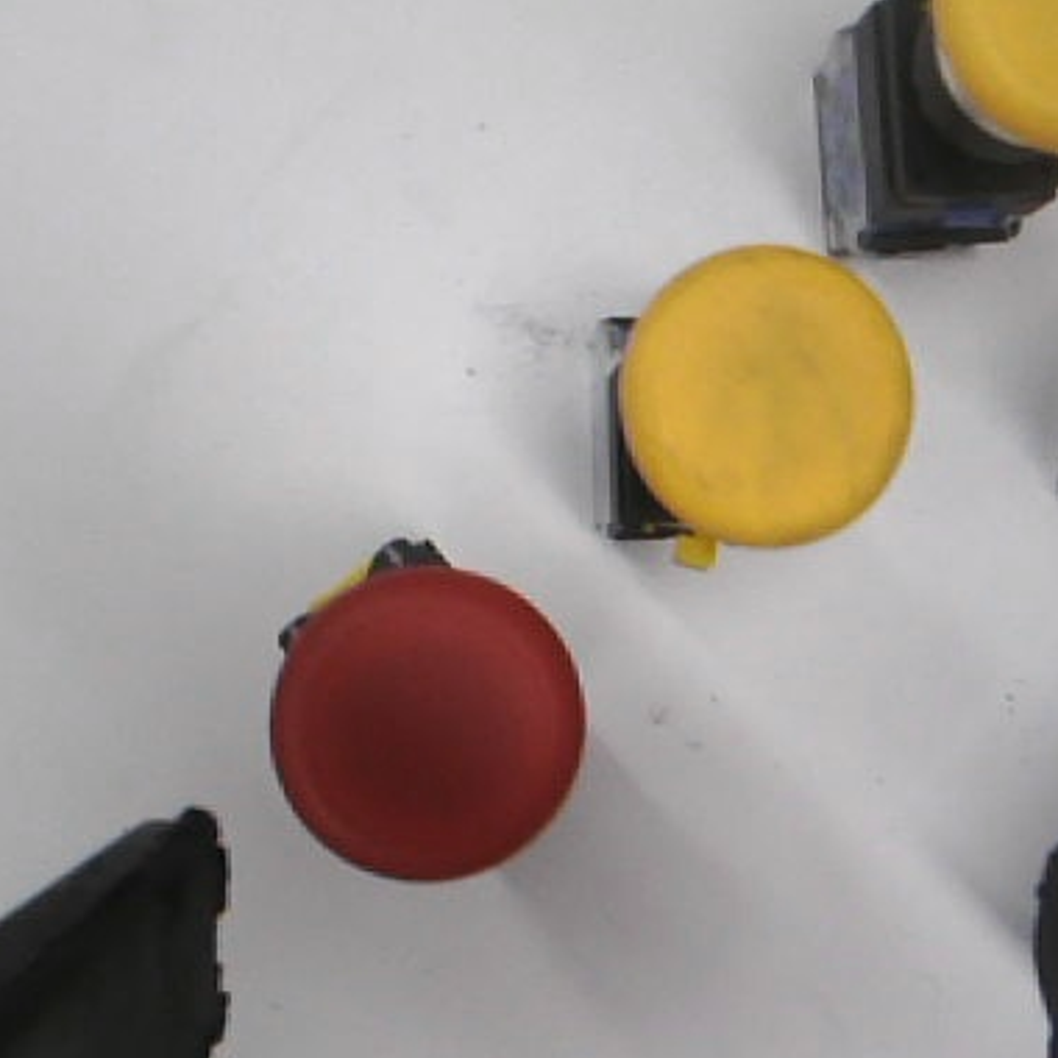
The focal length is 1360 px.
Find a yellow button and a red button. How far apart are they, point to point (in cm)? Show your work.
Yellow button: at (767, 393), depth ~ 17.2 cm
Red button: at (424, 719), depth ~ 16.6 cm
Gap in the image plane ~ 5.8 cm
Depth gap = 17.2 - 16.6 = 0.6 cm
Straight-line distance = sqrt(gap in the image plane**2 + depth gap**2) = sqrt(5.8**2 + 0.6**2) = 5.8 cm
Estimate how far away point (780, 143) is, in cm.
24.8
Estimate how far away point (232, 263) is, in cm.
23.5
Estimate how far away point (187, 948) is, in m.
0.105
